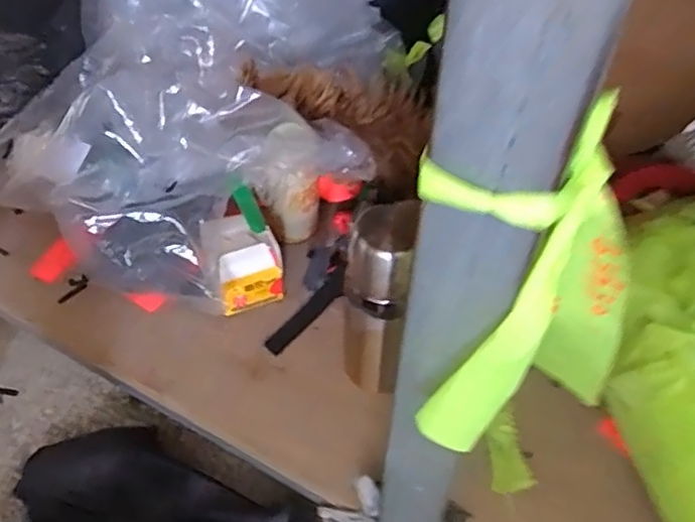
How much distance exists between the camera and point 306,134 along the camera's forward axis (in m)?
0.595

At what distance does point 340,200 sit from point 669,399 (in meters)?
0.414

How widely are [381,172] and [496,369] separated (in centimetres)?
42.0

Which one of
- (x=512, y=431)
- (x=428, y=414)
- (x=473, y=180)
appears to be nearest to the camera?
(x=473, y=180)

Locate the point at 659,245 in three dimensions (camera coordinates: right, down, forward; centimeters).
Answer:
(23.8, -1.2, 47.1)

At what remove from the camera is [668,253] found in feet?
1.515

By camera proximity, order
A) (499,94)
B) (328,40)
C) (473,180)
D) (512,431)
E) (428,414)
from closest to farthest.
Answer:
(499,94) → (473,180) → (428,414) → (512,431) → (328,40)

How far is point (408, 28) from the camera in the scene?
76.4 cm

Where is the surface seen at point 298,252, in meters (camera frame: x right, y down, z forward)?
(-0.056, -0.010, 0.703)

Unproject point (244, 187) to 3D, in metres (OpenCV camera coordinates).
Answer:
(-0.105, -0.075, 0.631)

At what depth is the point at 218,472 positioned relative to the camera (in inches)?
28.28

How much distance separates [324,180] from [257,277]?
0.484ft

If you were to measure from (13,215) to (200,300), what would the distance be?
321 mm

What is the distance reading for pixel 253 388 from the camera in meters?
0.597

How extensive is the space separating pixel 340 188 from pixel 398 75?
180 millimetres

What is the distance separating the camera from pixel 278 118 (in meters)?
0.579

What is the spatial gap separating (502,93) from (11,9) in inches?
30.15

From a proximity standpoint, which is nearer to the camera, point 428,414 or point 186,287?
point 428,414

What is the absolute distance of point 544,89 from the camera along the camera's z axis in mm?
183

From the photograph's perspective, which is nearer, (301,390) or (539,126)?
(539,126)

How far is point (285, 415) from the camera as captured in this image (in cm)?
58.0

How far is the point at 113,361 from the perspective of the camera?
626 millimetres

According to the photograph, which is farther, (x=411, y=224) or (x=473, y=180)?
(x=411, y=224)
